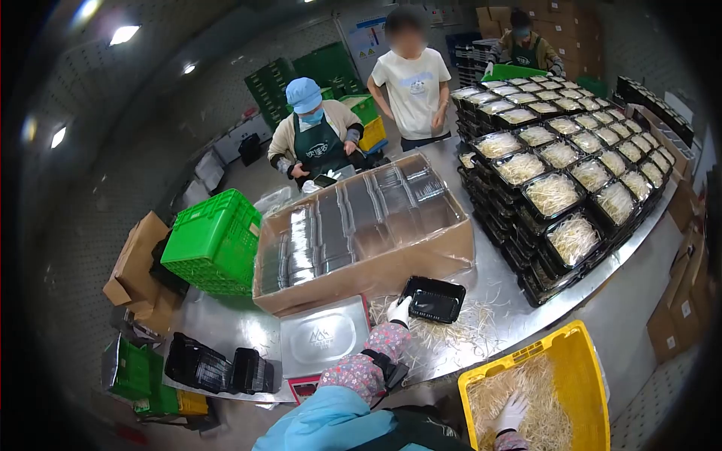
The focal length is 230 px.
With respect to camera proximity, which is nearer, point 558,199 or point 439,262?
point 558,199

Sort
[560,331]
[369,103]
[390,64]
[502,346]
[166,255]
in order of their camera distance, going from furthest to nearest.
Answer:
[369,103], [390,64], [166,255], [502,346], [560,331]

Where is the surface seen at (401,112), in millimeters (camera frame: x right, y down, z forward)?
(183, -649, 1250)

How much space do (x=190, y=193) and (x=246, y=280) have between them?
11.575 feet

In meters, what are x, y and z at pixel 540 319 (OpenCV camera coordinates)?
(0.518, 0.295, 0.515)

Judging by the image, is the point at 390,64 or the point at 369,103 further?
the point at 369,103

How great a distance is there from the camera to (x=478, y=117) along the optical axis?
899 mm

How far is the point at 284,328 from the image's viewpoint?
65.8 centimetres

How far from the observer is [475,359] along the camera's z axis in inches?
20.72

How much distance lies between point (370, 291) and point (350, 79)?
221.82 inches

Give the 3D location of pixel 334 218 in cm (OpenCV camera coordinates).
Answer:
(-12.7, -1.7, 82.2)

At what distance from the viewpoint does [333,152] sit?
1.27m

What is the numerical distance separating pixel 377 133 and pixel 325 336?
9.019 feet

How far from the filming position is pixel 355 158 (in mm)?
1352

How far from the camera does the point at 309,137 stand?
1.21 meters

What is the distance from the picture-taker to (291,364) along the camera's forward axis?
0.57 m

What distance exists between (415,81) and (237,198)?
1069 mm

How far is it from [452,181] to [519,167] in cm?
52.6

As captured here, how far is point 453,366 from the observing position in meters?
0.54

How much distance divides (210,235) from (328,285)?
1.580 feet

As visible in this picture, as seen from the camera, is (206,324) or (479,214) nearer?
(479,214)

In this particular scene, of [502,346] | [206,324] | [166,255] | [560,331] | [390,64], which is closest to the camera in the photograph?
[560,331]

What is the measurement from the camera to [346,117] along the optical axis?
129.4 centimetres
